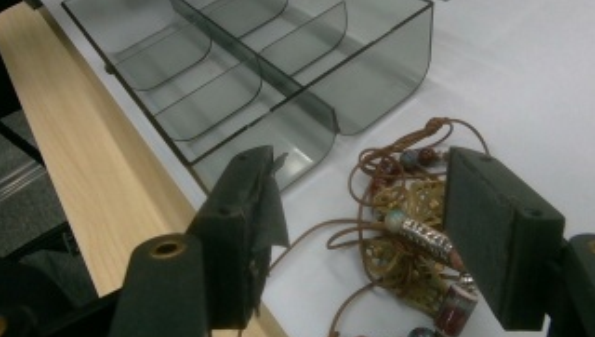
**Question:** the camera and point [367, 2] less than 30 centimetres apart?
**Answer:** Yes

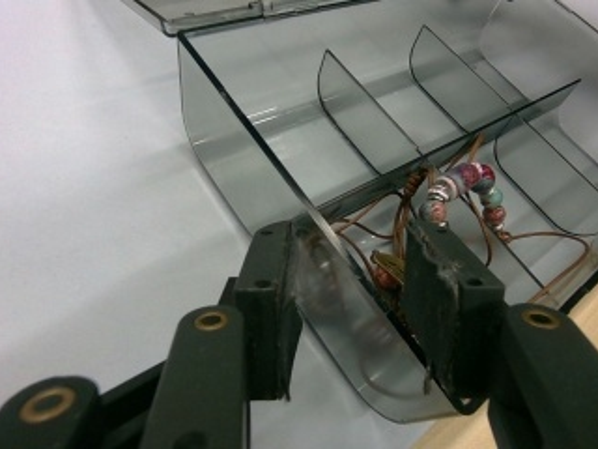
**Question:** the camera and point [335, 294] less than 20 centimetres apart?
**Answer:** Yes

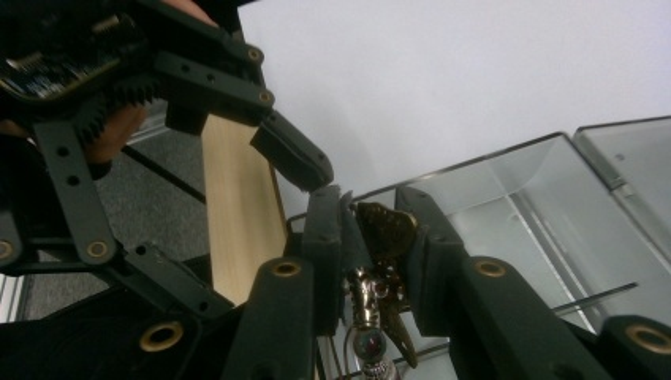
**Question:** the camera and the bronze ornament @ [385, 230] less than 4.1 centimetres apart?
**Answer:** No

